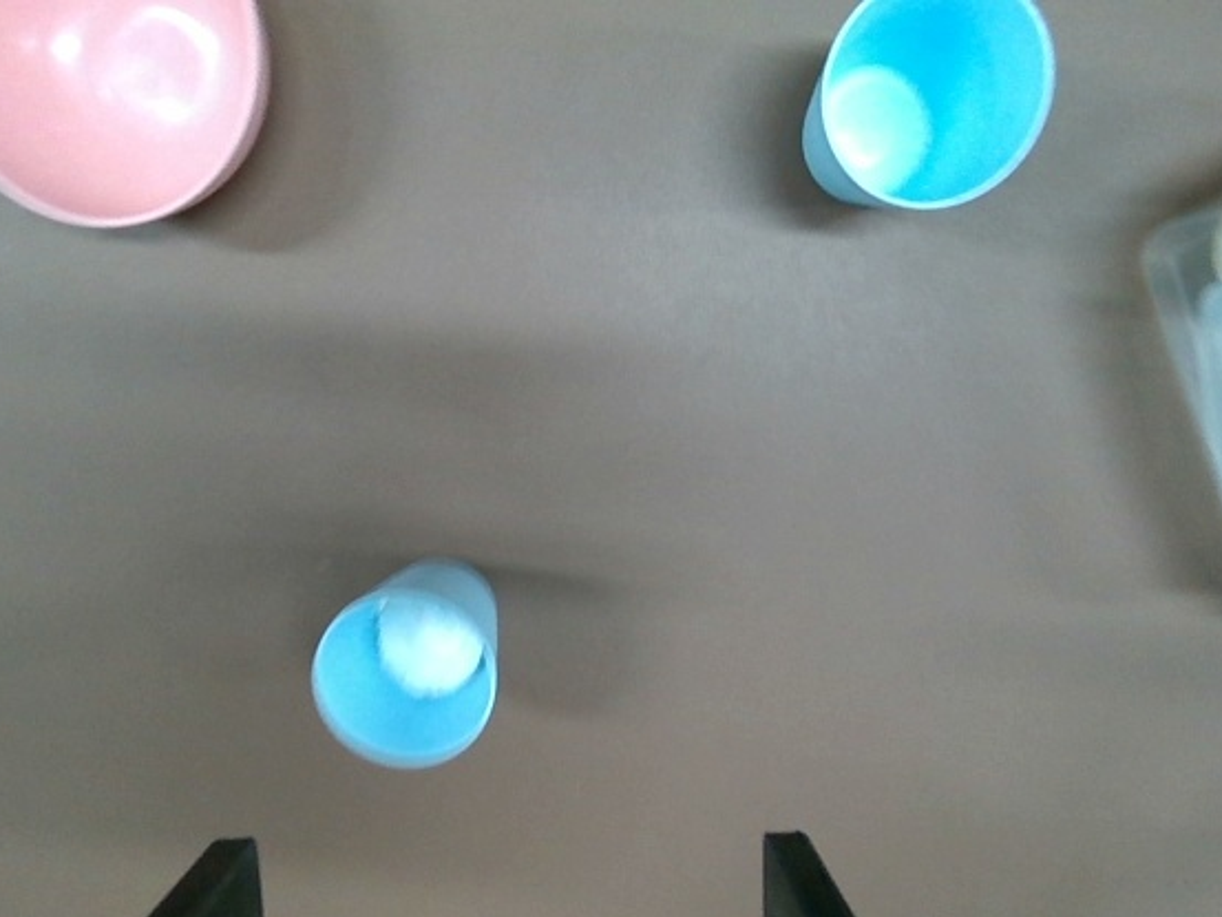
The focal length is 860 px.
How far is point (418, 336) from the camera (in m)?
0.396
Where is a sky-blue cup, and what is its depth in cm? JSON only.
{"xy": [931, 100], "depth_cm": 34.9}
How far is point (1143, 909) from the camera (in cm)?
45.6
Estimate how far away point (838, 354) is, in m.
0.389
